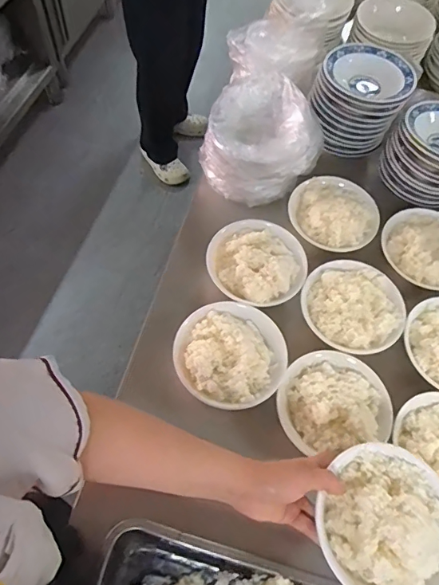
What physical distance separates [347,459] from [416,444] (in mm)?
159

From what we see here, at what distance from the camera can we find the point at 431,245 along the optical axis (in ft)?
2.728

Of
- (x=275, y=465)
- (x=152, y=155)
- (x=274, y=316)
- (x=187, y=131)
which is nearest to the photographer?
(x=275, y=465)

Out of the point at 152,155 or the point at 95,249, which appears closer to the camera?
the point at 95,249

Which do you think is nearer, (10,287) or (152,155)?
(10,287)

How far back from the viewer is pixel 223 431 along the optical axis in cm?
79.9

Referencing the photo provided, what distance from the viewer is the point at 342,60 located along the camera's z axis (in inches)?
35.41

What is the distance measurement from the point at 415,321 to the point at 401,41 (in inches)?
27.65

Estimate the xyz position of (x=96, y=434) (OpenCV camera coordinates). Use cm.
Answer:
(-12.5, 14.5, 45.8)

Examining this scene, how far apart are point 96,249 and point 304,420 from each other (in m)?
1.374

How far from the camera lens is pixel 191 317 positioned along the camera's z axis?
0.720 metres

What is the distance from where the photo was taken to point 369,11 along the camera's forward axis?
1045 millimetres

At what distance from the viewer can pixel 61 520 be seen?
64.4 cm

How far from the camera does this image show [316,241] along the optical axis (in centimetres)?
85.6

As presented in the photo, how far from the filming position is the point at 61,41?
7.497 feet

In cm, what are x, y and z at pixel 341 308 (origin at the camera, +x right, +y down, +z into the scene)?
(20.2, 2.7, 74.7)

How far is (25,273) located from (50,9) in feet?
4.330

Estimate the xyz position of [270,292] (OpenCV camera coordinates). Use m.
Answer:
(0.086, 0.001, 0.752)

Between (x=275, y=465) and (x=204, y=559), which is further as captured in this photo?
(x=204, y=559)

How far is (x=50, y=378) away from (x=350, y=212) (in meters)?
0.630

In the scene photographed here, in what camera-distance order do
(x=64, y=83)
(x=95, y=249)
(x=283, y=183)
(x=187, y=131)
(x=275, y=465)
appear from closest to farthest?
(x=275, y=465) → (x=283, y=183) → (x=95, y=249) → (x=187, y=131) → (x=64, y=83)

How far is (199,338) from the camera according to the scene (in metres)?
0.700

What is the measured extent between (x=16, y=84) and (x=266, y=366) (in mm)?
1998
